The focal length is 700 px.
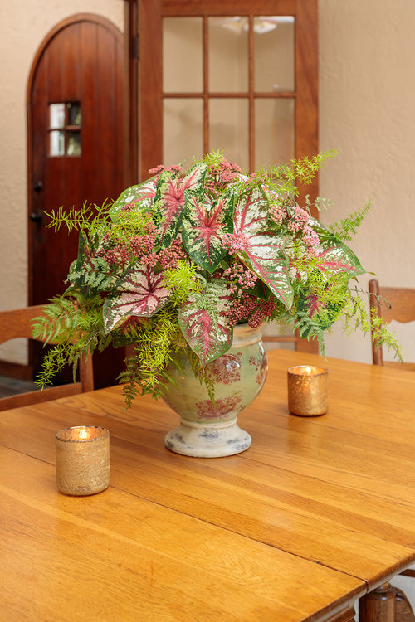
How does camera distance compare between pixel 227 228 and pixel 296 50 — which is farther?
pixel 296 50

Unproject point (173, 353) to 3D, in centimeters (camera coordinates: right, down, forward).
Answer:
(-5, 6, 101)

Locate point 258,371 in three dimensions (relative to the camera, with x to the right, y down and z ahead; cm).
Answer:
(8, 9, 108)

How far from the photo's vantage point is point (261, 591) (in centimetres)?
68

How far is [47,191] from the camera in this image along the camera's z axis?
414 cm

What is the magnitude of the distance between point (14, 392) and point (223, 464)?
11.3ft

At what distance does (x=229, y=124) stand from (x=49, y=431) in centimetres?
207

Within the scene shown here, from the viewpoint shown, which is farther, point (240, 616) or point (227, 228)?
point (227, 228)

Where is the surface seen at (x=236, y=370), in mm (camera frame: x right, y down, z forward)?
(43, 88, 1039)

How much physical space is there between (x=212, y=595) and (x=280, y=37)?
8.73ft

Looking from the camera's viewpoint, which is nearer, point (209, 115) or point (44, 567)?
point (44, 567)

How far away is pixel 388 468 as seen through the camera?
1.02 metres

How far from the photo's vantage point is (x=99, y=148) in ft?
12.5

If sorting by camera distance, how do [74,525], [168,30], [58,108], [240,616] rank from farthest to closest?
[58,108]
[168,30]
[74,525]
[240,616]

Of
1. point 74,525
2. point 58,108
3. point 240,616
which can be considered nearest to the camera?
point 240,616

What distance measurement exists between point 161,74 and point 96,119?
99 centimetres

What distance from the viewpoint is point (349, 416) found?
4.19 ft

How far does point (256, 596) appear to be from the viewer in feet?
2.20

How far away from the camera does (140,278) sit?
3.14 ft

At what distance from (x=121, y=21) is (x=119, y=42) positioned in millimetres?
108

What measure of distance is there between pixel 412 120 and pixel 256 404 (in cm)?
194

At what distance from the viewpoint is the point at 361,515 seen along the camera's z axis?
860 mm

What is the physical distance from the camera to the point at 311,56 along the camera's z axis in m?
2.90
